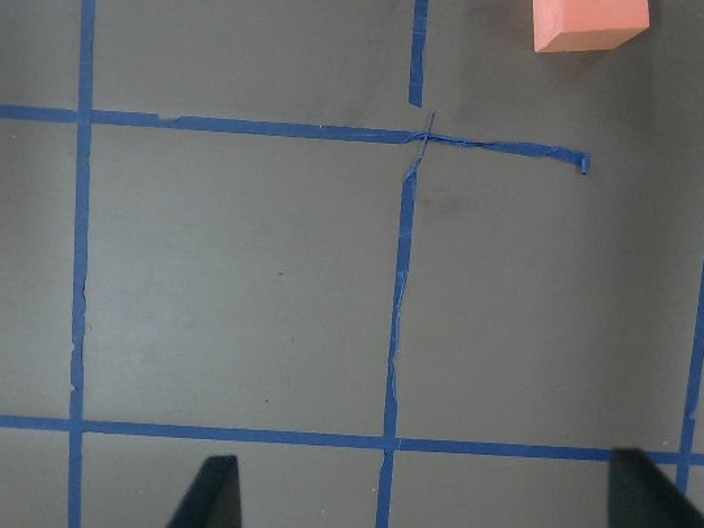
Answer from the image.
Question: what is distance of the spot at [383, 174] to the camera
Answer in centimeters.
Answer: 45.6 cm

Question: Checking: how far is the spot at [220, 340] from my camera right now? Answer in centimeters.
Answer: 47.5 cm

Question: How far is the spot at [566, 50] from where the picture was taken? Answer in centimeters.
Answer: 43.5 cm

